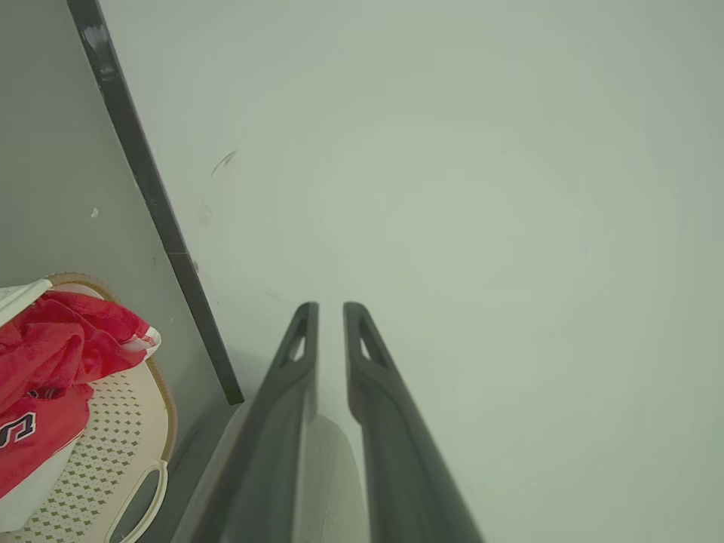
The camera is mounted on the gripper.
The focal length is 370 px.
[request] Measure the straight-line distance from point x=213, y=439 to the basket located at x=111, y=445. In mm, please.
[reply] 225 mm
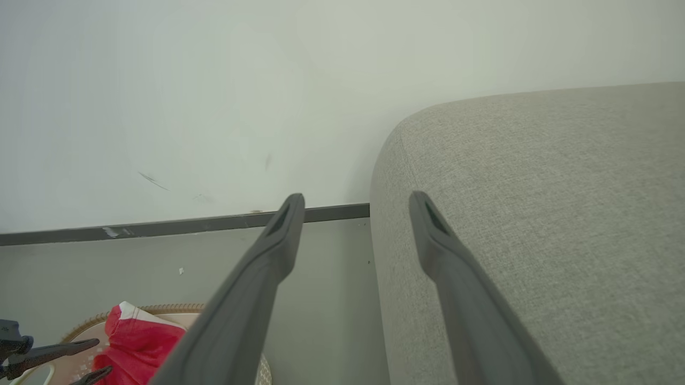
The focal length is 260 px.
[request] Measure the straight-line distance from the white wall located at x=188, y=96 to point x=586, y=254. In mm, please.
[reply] 514 mm
